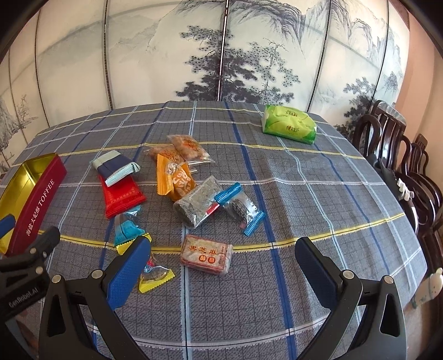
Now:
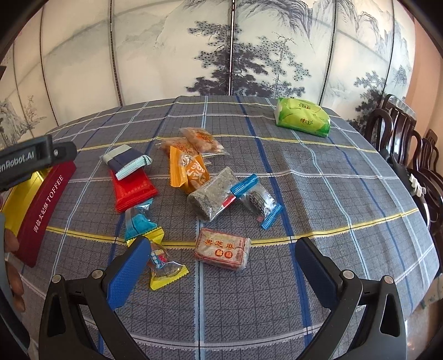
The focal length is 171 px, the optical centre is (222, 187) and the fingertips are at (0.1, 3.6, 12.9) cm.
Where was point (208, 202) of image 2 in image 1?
[193, 210]
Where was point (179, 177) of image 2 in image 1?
[165, 185]
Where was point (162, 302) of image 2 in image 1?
[151, 304]
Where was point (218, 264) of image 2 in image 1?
[202, 268]
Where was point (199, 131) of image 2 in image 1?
[186, 139]
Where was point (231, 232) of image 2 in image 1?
[214, 238]
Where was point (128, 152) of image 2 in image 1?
[117, 158]
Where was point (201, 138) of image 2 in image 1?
[187, 145]
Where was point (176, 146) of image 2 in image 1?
[163, 154]
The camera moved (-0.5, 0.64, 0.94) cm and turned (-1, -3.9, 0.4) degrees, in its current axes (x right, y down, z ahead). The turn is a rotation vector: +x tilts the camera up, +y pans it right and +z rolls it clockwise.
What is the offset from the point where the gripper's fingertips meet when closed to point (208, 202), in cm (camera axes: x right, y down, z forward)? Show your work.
Match in image 1: (193, 210)
Lens distortion: small
Corrected for the turn = (193, 210) rotated by (1, 3.9, -0.4) degrees = (205, 207)
Disparity in y = 207 - 202 = 5 px, too small to triangulate
Estimated depth ≈ 18.3 cm
Right of the camera = (x - centre x) * depth / focal length = (208 - 222) * 18.3 / 171 = -1.5 cm
Down from the camera = (y - centre y) * depth / focal length = (202 - 187) * 18.3 / 171 = 1.6 cm
Offset = (right, down, depth) - fingertips = (-1.5, 1.6, 18.3) - (0.1, 3.6, 12.9) = (-1.6, -2.0, 5.4) cm
Between the fingers? no
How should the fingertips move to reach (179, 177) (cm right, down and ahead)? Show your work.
Match in image 1: (165, 185)
Lens distortion: small
Corrected for the turn = (165, 185) rotated by (1, 3.9, -0.4) degrees = (178, 182)
Disparity in y = 182 - 177 = 5 px, too small to triangulate
Estimated depth ≈ 19.9 cm
Right of the camera = (x - centre x) * depth / focal length = (179 - 222) * 19.9 / 171 = -5.0 cm
Down from the camera = (y - centre y) * depth / focal length = (177 - 187) * 19.9 / 171 = -1.2 cm
Offset = (right, down, depth) - fingertips = (-5.0, -1.2, 19.9) - (0.1, 3.6, 12.9) = (-5.1, -4.8, 7.0) cm
Between the fingers? no
